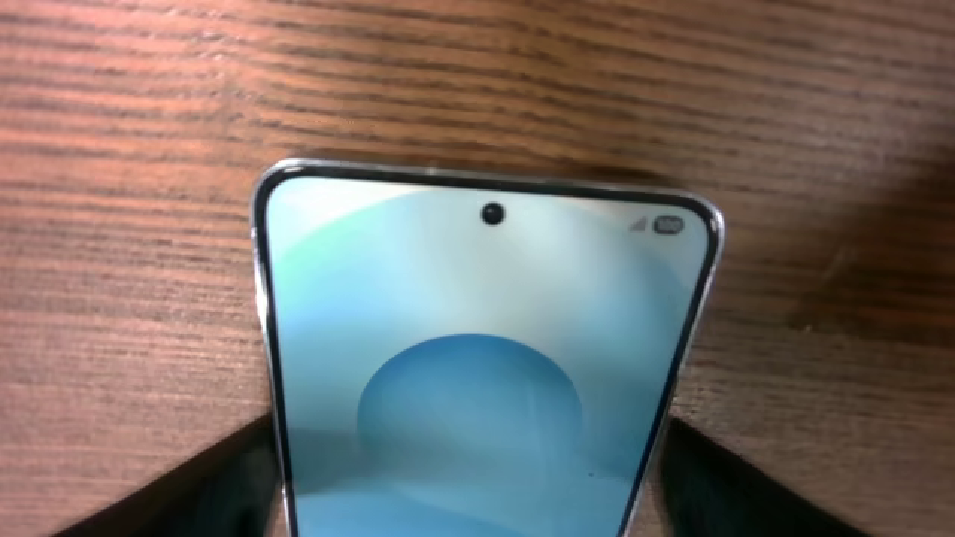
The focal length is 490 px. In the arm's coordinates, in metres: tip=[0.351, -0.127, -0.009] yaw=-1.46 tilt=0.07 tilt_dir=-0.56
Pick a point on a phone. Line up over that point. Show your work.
Phone: at (482, 297)
Going straight down, the gripper lands at: (473, 441)
Offset right in the image ≈ 0.001 m
Offset up in the image ≈ 0.033 m
Image right, in the arm's axes = (cos(yaw), sin(yaw)) = (cos(-1.46), sin(-1.46)) = (0.111, -0.994)
Image up, in the arm's axes = (-sin(yaw), cos(yaw)) = (0.994, 0.111)
Move = offset right × image right + offset up × image up = 0.001 × (0.111, -0.994) + 0.033 × (0.994, 0.111) = (0.033, 0.003) m
Target = tip + move = (0.351, -0.127) + (0.033, 0.003) = (0.384, -0.124) m
Distance to move = √(0.033² + 0.003²) = 0.033 m
Lined up before the move (within 0.02 m)? 0.033 ≥ 0.02, so no
